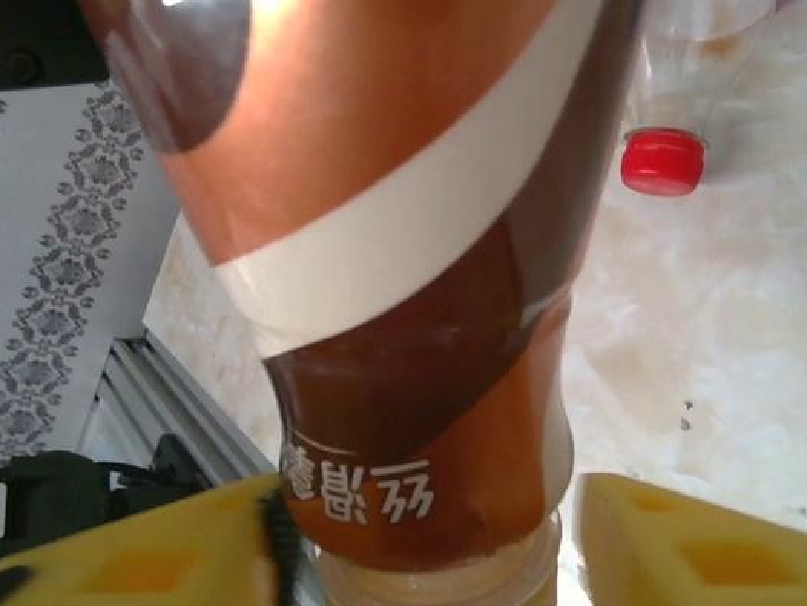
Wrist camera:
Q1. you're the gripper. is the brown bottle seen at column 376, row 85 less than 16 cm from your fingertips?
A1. yes

